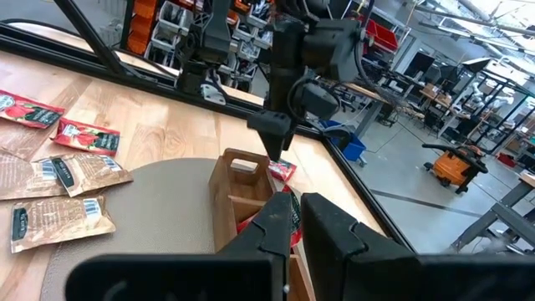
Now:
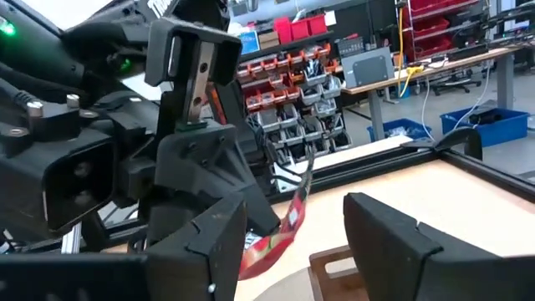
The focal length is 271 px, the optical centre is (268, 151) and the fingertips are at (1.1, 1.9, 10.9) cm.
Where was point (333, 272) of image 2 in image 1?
[236, 166]
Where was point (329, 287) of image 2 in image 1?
[230, 175]
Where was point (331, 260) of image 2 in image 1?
[239, 157]
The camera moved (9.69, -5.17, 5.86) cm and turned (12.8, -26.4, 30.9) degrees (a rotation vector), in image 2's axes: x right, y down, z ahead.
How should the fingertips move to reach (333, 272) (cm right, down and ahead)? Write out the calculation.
In image 1: (236, 166)
Lens distortion: small
Without the rotation = (236, 166) rotated by (-12.8, 26.4, -30.9) degrees = (392, 210)
Parallax in y = 210 − 272 = -62 px
Pixels from centre = 210 − 151 = 59 px
Depth = (focal length × move down − pixels from centre × move ahead) ÷ parallax = (271 × (-5.17) − 59 × 5.86) ÷ (-62) = (-1401.07 − 345.74) ÷ (-62) = -1746.81 ÷ (-62) = 28.2 cm
Right of the camera = (x − centre x) × depth ÷ focal length = (333 − 268) × 28.2 ÷ 271 = 6.8 cm
Down from the camera = (y − centre y) × depth ÷ focal length = (272 − 151) × 28.2 ÷ 271 = 12.6 cm
Offset = (right, down, depth) − fingertips = (6.8, 12.6, 28.2) − (1.1, 1.9, 10.9) = (5.7, 10.7, 17.3) cm
Between the fingers? no
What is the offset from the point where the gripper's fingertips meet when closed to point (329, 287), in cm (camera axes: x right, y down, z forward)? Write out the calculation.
In image 1: (230, 175)
Lens distortion: small
Without the rotation = (230, 175) rotated by (-12.8, 26.4, -30.9) degrees = (392, 222)
Parallax in y = 222 − 287 = -65 px
Pixels from centre = 222 − 151 = 71 px
Depth = (focal length × move down − pixels from centre × move ahead) ÷ parallax = (271 × (-5.17) − 71 × 5.86) ÷ (-65) = (-1401.07 − 416.06) ÷ (-65) = -1817.13 ÷ (-65) = 28.0 cm
Right of the camera = (x − centre x) × depth ÷ focal length = (329 − 268) × 28.0 ÷ 271 = 6.3 cm
Down from the camera = (y − centre y) × depth ÷ focal length = (287 − 151) × 28.0 ÷ 271 = 14.1 cm
Offset = (right, down, depth) − fingertips = (6.3, 14.1, 28.0) − (1.1, 1.9, 10.9) = (5.2, 12.2, 17.1) cm
Between the fingers? no
